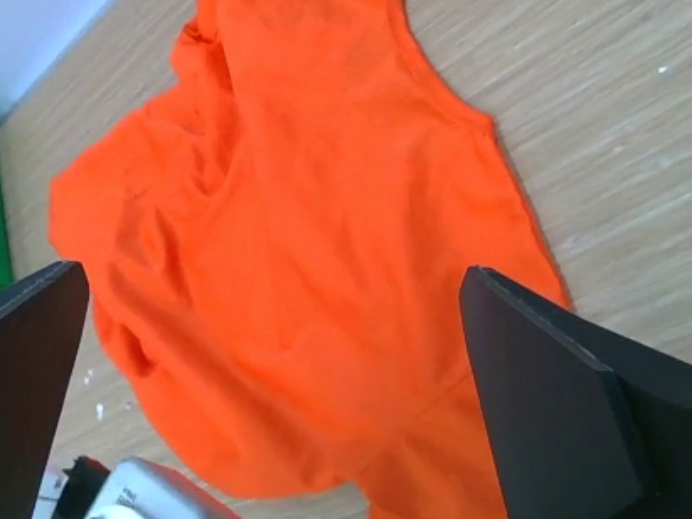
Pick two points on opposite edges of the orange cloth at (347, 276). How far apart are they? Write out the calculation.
Real size ≈ 35.4 cm
Opposite edges: (215, 484), (460, 101)
Apparent size = √((460 - 215)² + (484 - 101)²) = 455 px
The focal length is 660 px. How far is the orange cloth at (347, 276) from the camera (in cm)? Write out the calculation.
Depth = focal length × real size / apparent size = 660 × 35.4 / 455 = 51.3 cm
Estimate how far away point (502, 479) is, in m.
0.12
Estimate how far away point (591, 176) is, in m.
0.39
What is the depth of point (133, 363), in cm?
62.9
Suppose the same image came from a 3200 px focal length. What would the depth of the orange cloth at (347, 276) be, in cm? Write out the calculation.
Depth = focal length × real size / apparent size = 3200 × 35.4 / 455 = 249.0 cm
